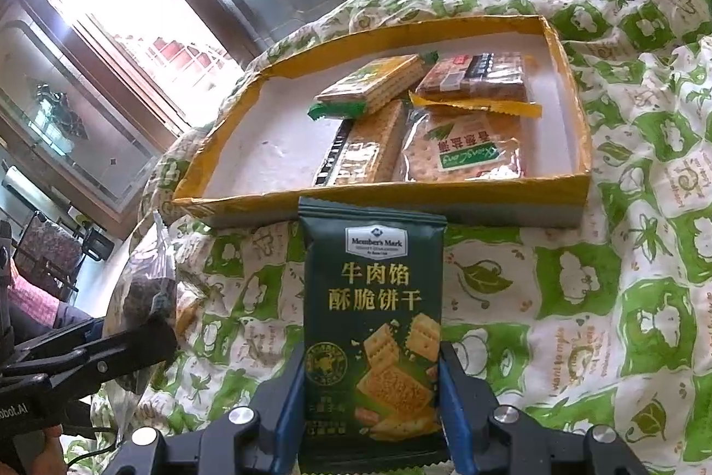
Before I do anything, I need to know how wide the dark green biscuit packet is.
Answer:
about 4.4 cm
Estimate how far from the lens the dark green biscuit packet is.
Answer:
about 10.3 cm
